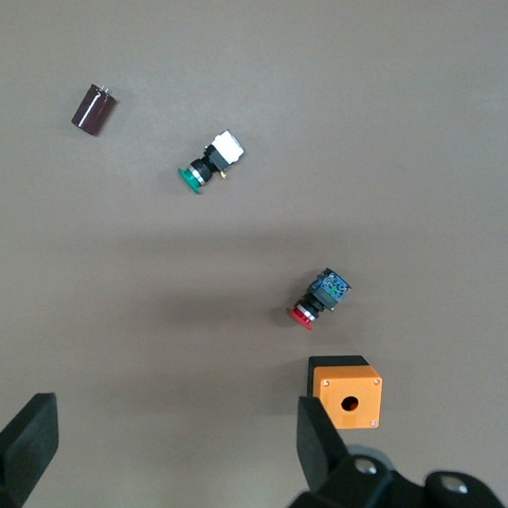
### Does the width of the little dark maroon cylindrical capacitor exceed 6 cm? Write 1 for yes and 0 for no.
0

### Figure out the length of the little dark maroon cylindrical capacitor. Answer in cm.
5.3 cm

